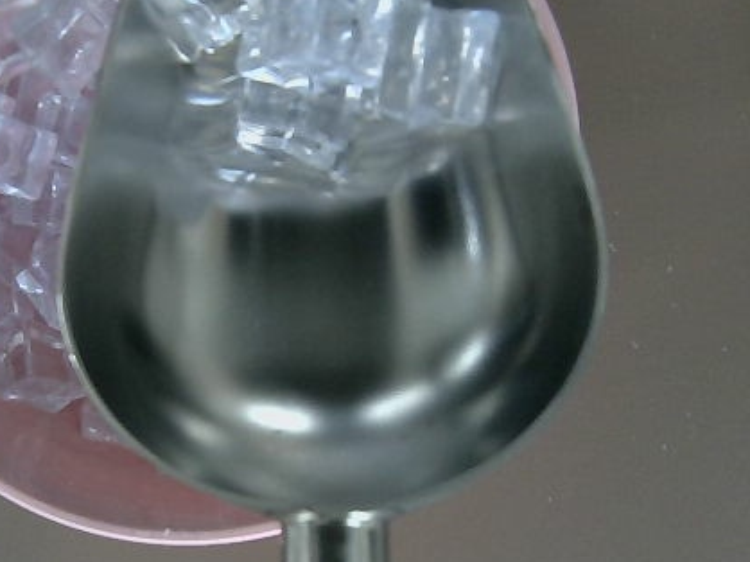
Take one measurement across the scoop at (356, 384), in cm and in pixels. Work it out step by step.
Physical size ≈ 8.2 cm
Opposite edges: (87, 384), (562, 384)
Size in the image = 562 - 87 = 475 px
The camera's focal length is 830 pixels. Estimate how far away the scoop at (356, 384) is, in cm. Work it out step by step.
Distance = focal length * physical size / size in the image = 830 * 8.2 / 475 = 14.3 cm
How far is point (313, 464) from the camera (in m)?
0.138
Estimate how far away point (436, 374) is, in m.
0.146
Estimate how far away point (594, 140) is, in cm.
30.0
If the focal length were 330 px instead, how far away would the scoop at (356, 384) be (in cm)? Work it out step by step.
Distance = focal length * physical size / size in the image = 330 * 8.2 / 475 = 5.7 cm
